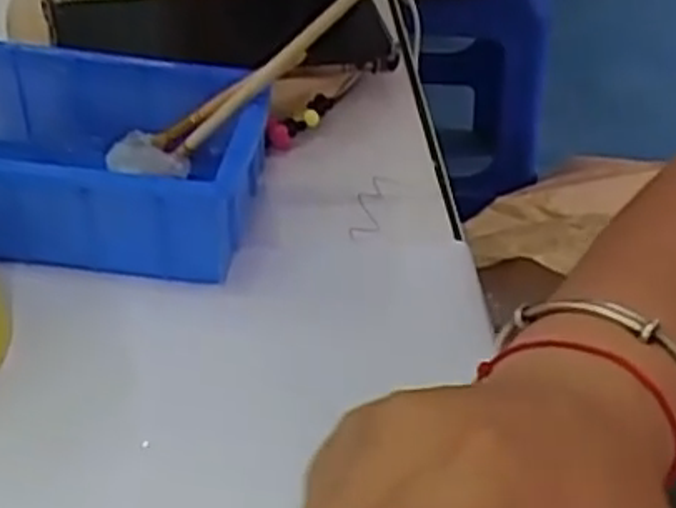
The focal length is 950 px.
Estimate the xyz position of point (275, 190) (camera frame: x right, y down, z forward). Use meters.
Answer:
(-0.029, -0.029, 0.461)

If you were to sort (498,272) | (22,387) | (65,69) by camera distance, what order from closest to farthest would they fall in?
(22,387)
(65,69)
(498,272)

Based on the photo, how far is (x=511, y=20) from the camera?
4.340 feet

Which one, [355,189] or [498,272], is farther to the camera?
[498,272]

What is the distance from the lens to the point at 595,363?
237 mm

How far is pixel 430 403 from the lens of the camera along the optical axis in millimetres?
189

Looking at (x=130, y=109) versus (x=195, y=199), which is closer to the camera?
(x=195, y=199)

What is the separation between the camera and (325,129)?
0.486 meters

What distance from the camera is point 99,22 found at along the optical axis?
0.524 metres

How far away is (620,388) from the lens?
0.229 m

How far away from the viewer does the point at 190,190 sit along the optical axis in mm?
369

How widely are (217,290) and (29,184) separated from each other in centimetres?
8.3

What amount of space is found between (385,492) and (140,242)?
0.241 meters

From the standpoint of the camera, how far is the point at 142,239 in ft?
1.276

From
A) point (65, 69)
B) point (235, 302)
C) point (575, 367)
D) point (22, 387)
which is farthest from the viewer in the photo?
point (65, 69)

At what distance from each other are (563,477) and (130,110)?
13.14 inches

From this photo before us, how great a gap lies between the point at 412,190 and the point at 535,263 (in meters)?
0.470

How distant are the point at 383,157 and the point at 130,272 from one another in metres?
0.141

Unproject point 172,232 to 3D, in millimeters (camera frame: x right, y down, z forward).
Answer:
(-64, -8, 384)

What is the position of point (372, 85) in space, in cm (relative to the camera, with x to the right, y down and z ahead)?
(1.8, -8.6, 50.1)

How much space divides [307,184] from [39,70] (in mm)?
128

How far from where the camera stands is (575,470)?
6.79 inches

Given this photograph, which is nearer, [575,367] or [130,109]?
[575,367]
